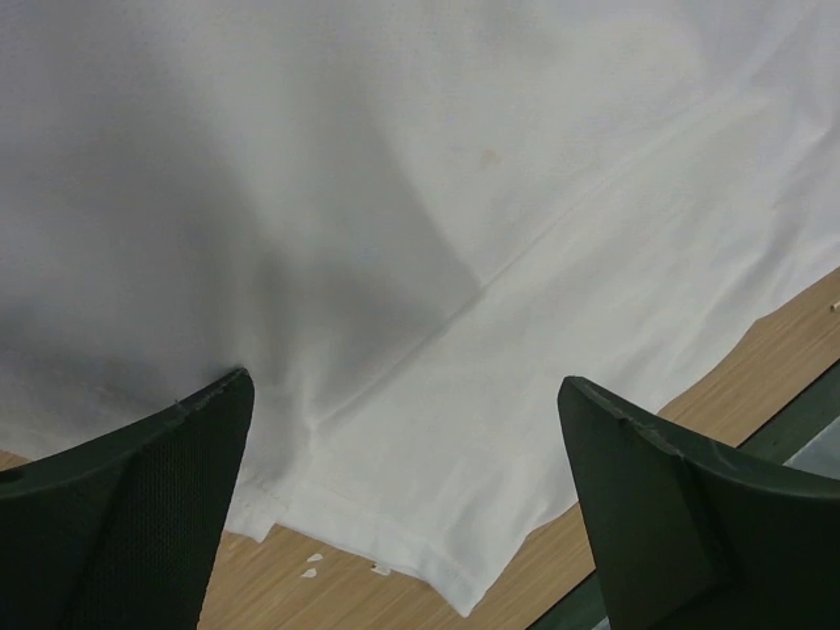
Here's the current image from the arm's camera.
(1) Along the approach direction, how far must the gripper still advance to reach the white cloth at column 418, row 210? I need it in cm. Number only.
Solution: 3.9
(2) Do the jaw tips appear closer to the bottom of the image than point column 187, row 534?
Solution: No
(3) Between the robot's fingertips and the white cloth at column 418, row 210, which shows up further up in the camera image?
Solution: The white cloth at column 418, row 210
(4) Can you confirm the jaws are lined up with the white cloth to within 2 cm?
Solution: No
